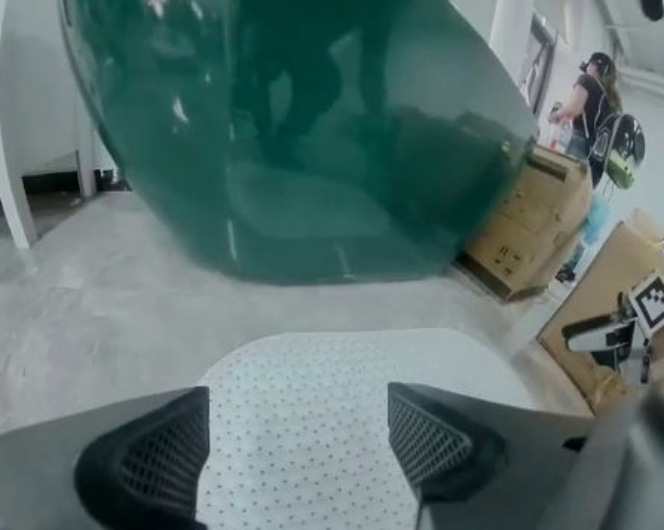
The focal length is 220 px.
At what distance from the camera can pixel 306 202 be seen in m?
0.344

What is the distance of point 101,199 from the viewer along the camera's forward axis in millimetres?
547

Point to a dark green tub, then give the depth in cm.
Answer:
[300, 95], 23.5 cm

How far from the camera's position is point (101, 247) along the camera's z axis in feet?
1.223

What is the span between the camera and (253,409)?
0.234 m

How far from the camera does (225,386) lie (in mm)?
245

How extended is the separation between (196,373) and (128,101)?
36.9 cm

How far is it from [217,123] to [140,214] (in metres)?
0.536

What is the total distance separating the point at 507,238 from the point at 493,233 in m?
0.054

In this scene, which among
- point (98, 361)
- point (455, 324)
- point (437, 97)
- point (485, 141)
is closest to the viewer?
point (98, 361)

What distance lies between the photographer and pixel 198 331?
302 millimetres

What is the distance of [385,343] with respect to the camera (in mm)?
406

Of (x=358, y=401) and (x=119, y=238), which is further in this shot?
(x=119, y=238)

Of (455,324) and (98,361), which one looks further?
(455,324)

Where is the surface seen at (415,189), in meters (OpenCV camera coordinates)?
(0.155, -0.141, 0.402)

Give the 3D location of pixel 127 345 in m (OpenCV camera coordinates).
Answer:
(-0.296, 0.115, 0.234)

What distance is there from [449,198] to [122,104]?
58.3 cm

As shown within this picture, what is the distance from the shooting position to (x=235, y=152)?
10.24 inches
